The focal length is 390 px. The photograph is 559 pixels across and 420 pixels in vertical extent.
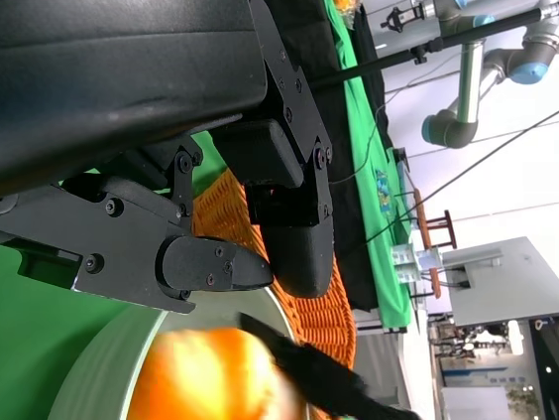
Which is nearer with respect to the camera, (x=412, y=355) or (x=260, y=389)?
(x=260, y=389)

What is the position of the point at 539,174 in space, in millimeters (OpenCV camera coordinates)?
(1255, -172, 1866)

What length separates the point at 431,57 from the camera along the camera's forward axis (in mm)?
1783

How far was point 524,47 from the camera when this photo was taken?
1490 mm

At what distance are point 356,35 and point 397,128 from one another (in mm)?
954

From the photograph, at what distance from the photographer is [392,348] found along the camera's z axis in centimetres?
110.8

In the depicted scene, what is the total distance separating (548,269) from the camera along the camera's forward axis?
134.2cm

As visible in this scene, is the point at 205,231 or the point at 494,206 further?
the point at 494,206

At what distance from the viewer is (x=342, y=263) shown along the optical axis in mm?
1023

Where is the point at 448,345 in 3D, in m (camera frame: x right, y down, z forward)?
(2.260, 1.805, 5.179)

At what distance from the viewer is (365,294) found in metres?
1.034

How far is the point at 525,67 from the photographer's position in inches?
57.99

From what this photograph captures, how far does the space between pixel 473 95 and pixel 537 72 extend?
0.316m

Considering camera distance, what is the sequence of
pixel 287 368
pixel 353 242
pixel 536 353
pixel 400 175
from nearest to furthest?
pixel 287 368 < pixel 353 242 < pixel 400 175 < pixel 536 353

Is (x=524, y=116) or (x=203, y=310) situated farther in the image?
(x=524, y=116)

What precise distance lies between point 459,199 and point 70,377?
2.104m

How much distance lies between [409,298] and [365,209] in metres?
0.324

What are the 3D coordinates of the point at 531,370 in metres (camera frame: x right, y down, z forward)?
(3.379, 2.153, 5.168)

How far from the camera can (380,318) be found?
3.431 ft

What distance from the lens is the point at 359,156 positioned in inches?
37.23

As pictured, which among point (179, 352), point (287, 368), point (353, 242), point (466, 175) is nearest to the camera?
point (179, 352)

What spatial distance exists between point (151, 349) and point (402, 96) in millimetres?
1973

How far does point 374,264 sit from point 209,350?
0.858 meters
